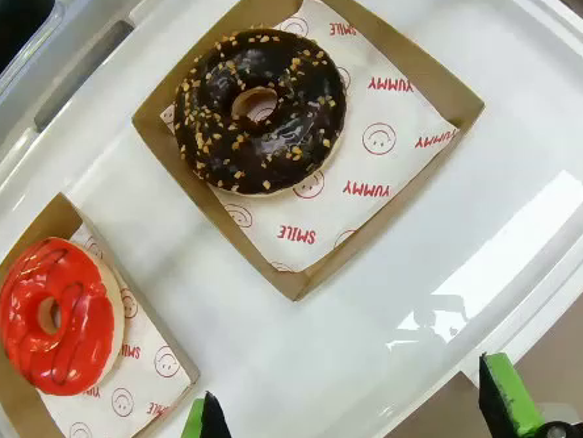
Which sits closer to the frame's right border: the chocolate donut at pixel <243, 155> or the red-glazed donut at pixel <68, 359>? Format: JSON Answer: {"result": "the chocolate donut"}
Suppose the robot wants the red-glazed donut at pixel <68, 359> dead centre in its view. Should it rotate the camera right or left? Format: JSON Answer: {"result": "left"}
